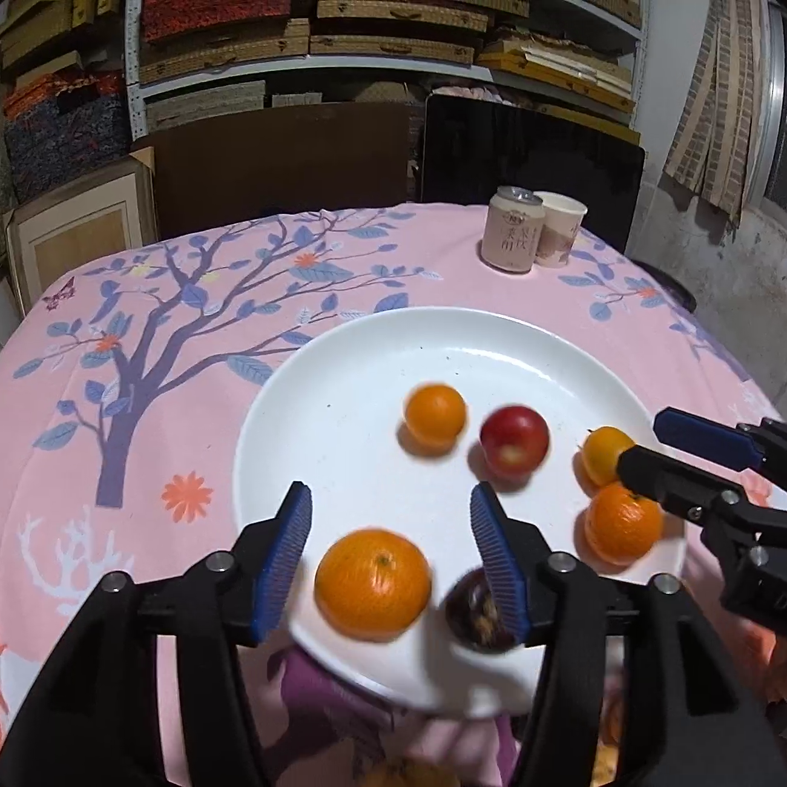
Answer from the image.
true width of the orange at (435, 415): 3.4 centimetres
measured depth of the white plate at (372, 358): 25.5 centimetres
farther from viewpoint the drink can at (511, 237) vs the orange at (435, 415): The drink can
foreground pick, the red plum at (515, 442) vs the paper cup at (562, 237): The red plum
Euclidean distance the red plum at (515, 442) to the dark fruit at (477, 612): 8.6 centimetres
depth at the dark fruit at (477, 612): 13.4 centimetres
